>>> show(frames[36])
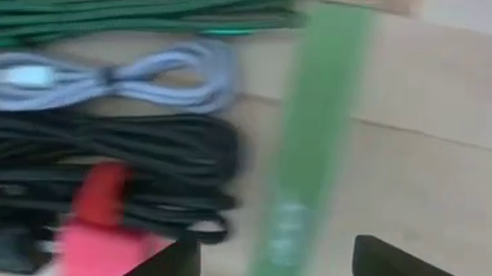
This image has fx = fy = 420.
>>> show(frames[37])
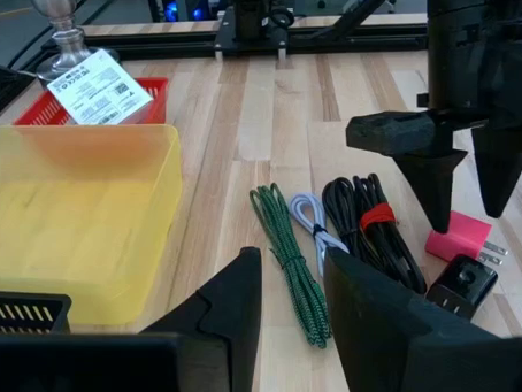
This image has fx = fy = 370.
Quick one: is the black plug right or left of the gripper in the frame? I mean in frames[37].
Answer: right
